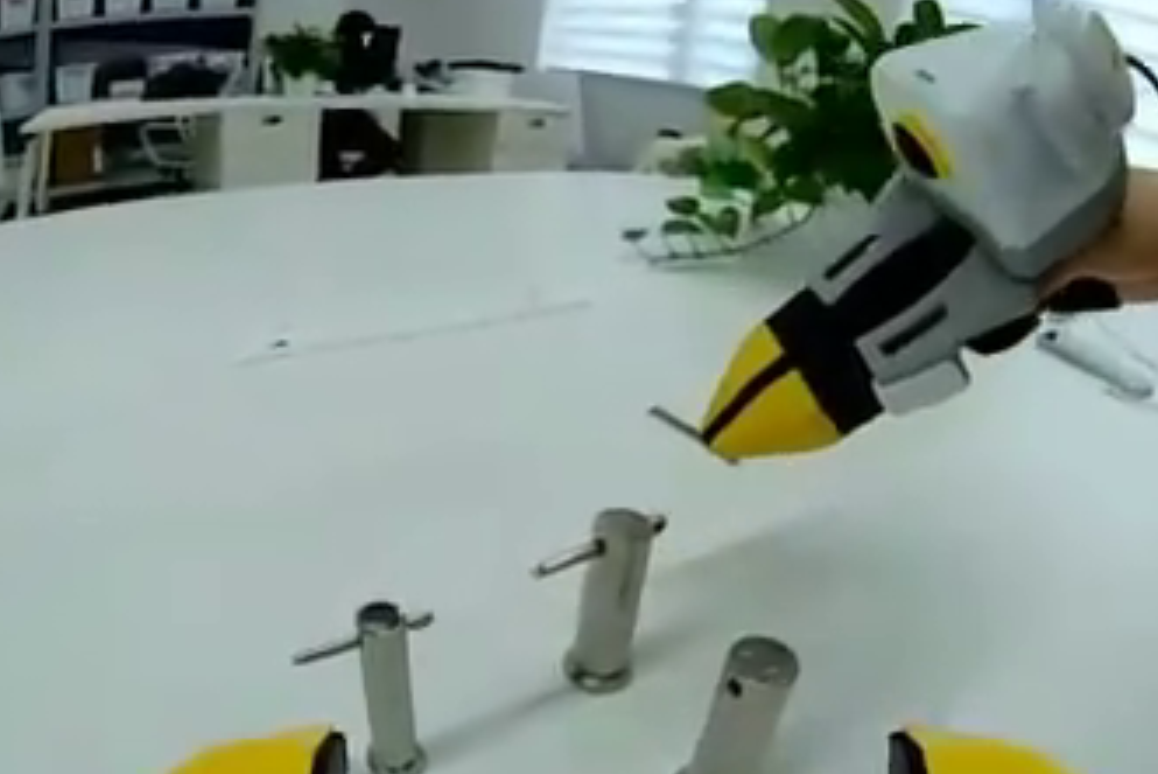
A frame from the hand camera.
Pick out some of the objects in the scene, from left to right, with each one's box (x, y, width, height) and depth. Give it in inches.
white desk: [14, 91, 556, 123], 96.5 in
green potted plant: [262, 25, 74, 66], 113.4 in
metal cylindrical pin: [535, 508, 130, 185], 9.1 in

